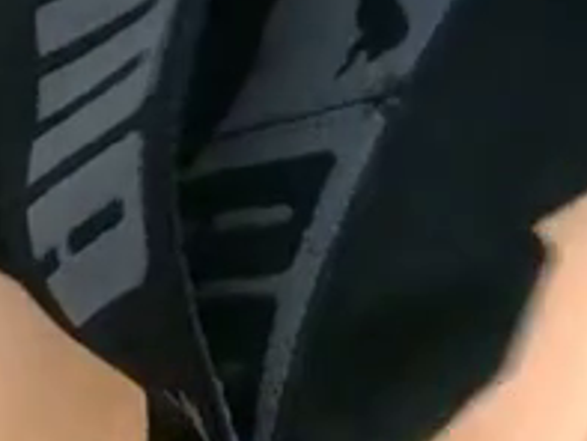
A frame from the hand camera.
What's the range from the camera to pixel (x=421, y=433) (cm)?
Around 23.9 centimetres.

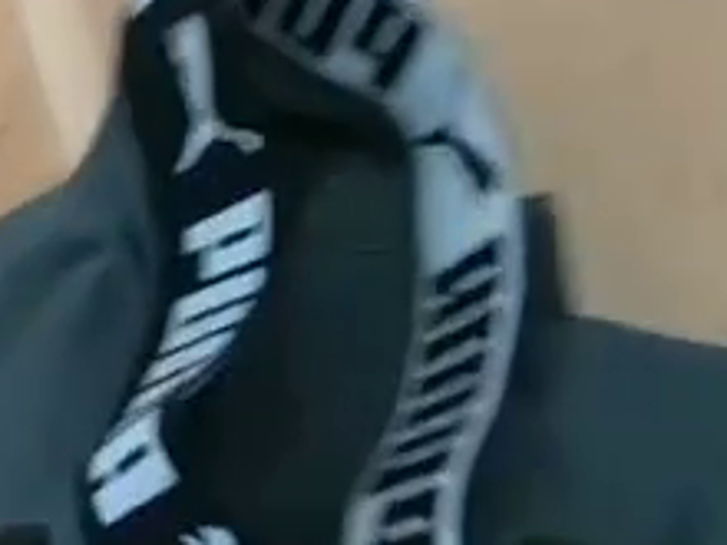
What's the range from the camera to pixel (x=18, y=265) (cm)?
Around 28.2 centimetres.

